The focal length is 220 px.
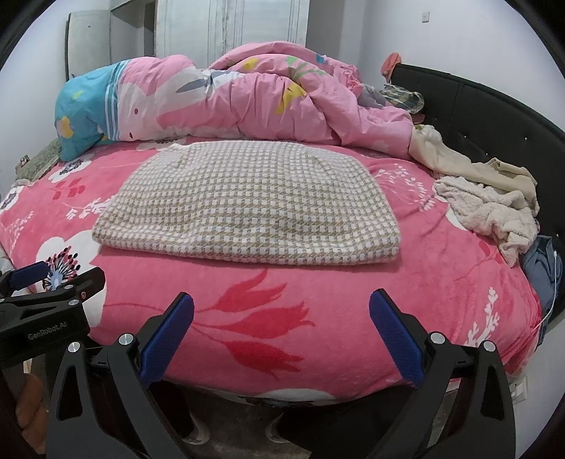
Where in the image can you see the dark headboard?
(494, 106)

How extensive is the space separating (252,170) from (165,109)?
42.1cm

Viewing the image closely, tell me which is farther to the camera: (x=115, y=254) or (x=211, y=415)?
(x=211, y=415)

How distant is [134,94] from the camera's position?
18.21 inches

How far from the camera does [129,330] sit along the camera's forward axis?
20.2 cm

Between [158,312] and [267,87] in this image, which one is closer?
[158,312]

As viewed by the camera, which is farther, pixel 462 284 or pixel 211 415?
pixel 211 415

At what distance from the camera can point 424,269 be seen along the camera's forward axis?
272 mm

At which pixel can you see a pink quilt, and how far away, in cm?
(226, 99), 49.9 cm

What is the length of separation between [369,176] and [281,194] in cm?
16.4

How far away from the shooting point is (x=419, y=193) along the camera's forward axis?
0.436 m

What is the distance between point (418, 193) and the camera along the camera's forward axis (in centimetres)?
43.6

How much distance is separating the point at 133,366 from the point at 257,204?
0.833ft

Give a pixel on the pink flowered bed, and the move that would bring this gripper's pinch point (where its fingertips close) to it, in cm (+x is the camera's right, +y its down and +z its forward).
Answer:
(318, 311), offset (4.2, 4.9, 10.4)

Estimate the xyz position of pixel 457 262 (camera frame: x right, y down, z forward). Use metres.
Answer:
(0.305, 0.048, 0.282)

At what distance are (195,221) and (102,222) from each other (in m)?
0.159

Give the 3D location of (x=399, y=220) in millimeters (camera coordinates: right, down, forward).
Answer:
(216, -25, 354)

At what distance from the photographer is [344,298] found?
0.797 feet

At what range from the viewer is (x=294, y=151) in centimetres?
40.2

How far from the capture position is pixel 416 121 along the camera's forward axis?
0.895 metres
